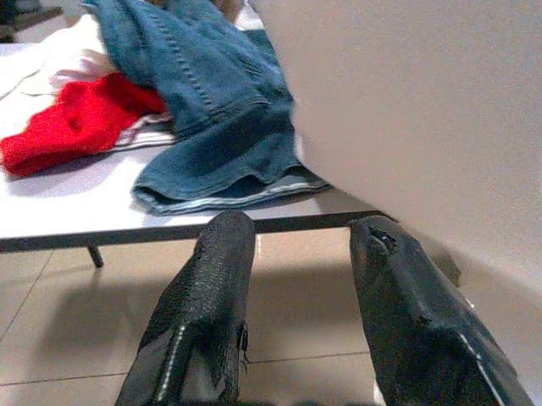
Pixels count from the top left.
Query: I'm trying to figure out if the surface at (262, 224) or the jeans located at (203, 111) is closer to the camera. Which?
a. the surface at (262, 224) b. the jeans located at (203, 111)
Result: a.
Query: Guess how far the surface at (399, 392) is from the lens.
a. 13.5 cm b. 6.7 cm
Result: b.
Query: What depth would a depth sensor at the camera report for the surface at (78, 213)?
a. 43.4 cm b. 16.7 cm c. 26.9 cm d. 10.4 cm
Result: c.
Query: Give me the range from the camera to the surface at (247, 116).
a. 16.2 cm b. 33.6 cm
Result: b.
